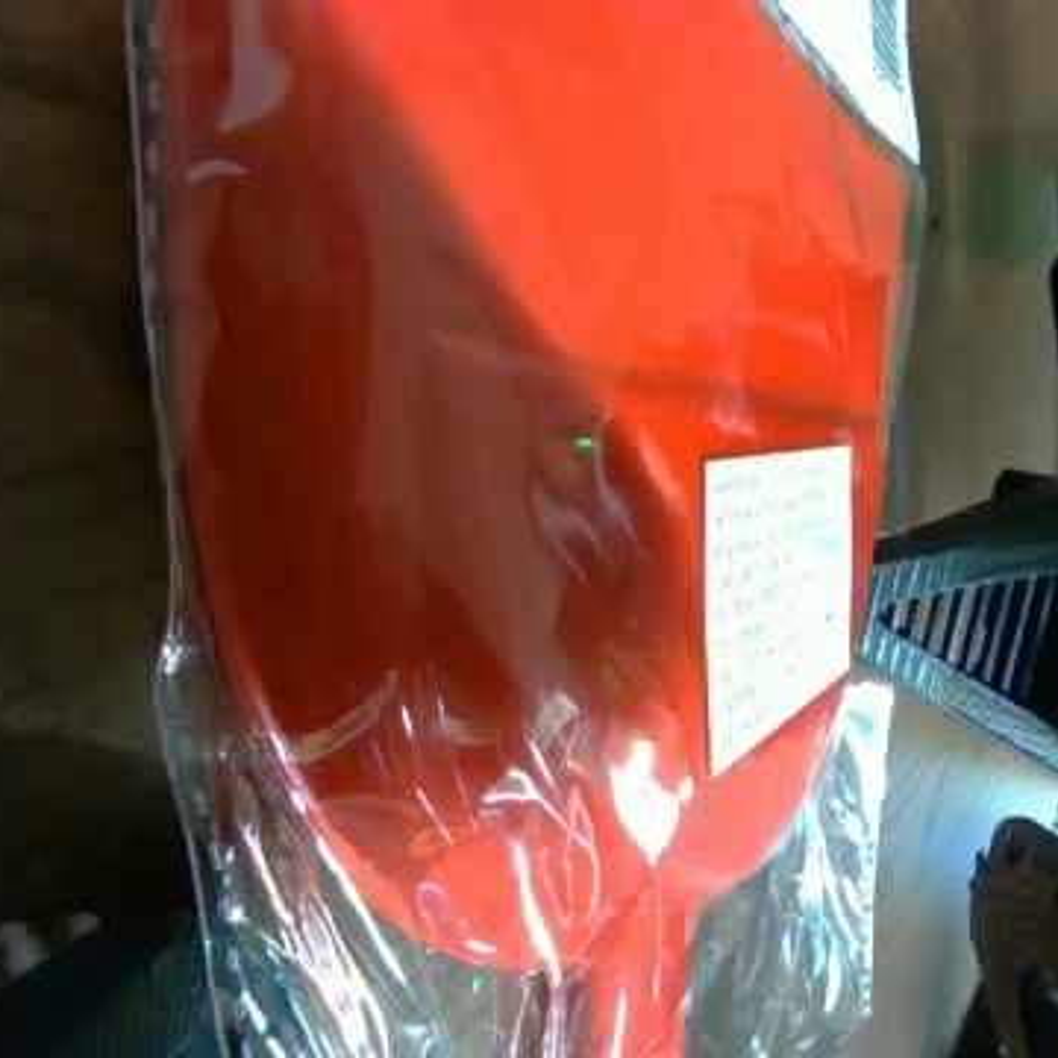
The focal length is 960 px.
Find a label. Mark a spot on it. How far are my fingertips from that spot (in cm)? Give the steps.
Where the fingertips would meet: at (636, 864), depth ~ 9.5 cm
Label: at (777, 498), depth ~ 13.4 cm
Forward = object depth - fingertip depth = 13.4 - 9.5 = 3.9 cm
Right of the fingertips ~ 1.9 cm
Down from the fingertips ~ -3.8 cm
Total distance = sqrt(forward**2 + right**2 + down**2) = sqrt(3.9**2 + 1.9**2 + (-3.8)**2) = 5.8 cm
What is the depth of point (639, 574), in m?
0.114
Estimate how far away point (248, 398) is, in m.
0.092
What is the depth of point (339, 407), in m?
0.092
